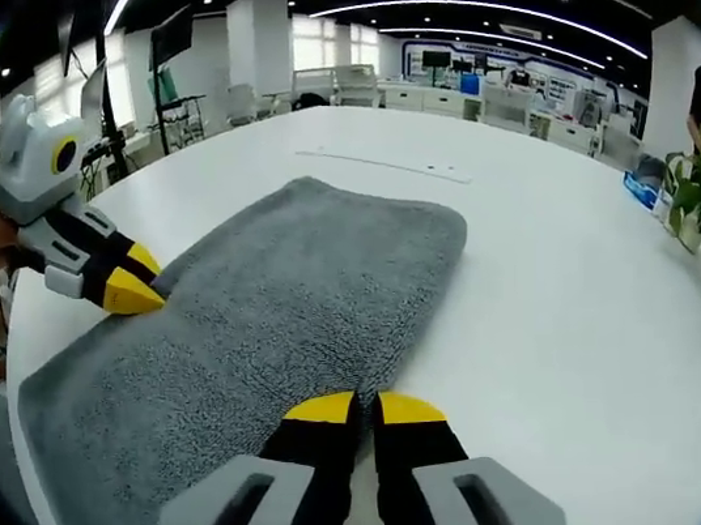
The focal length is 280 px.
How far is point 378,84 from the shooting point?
2.427 meters

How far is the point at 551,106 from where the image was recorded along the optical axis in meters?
4.016

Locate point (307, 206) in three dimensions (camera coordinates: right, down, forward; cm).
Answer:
(-3.8, -5.0, 24.5)

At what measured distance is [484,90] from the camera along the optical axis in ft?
6.491

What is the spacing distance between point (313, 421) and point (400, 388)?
0.059 metres

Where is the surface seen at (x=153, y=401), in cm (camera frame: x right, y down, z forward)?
(-10.5, 7.2, 10.5)

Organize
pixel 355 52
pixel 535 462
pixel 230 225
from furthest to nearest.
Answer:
pixel 355 52, pixel 230 225, pixel 535 462

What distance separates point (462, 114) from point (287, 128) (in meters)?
2.117

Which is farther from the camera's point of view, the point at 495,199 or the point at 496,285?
the point at 495,199

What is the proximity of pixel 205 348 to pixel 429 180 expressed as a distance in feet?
1.014

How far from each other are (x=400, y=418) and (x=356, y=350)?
0.049 metres

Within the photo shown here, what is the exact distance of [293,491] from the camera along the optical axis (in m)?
0.047

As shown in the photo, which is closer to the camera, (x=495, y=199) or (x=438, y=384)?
(x=438, y=384)

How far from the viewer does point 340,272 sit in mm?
172

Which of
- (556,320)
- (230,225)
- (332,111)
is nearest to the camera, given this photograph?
(556,320)

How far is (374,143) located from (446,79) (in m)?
5.388

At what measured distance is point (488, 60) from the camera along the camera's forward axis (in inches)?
159.20

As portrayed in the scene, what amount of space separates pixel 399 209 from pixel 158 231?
0.269 m

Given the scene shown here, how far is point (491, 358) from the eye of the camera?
0.136 metres

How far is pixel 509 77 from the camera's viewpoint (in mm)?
3875

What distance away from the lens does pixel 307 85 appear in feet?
8.108

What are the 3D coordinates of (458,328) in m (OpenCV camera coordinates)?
(0.065, 0.040, 0.155)

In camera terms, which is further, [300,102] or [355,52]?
[355,52]
